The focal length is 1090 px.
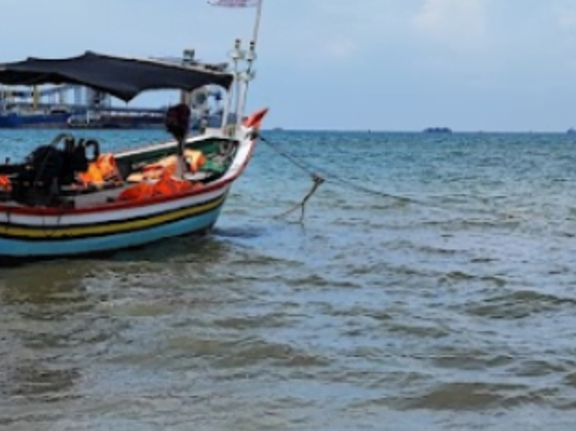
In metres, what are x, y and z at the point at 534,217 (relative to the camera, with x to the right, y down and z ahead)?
(6.05, 0.06, 26.20)

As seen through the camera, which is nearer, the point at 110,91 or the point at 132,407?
the point at 132,407

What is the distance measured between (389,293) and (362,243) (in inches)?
264

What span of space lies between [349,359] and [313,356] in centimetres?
40

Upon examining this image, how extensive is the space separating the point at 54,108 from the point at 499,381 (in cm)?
1235

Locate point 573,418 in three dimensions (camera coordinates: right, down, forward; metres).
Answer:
(2.16, 1.54, 8.11)

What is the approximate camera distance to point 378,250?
1979 cm

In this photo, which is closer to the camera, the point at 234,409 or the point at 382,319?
the point at 234,409

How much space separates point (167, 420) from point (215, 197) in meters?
12.5

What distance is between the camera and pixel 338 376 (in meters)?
9.66

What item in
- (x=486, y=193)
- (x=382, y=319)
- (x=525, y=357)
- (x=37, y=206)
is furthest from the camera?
(x=486, y=193)

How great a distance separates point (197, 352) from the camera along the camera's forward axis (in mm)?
10895

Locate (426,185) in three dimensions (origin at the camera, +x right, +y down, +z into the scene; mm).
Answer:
(5163, -1088, 39862)

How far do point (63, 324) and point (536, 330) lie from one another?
5.30 metres

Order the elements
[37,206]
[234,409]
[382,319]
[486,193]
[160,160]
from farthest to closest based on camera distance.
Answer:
[486,193] > [160,160] > [37,206] > [382,319] > [234,409]

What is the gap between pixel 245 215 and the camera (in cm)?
2799

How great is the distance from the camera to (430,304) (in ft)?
44.2

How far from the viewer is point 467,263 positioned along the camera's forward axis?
57.2ft

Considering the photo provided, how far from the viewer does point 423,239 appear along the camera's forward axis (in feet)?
70.7

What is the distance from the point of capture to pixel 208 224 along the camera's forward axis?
21.1 metres

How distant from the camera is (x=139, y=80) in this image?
1768 centimetres

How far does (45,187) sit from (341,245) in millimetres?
6170
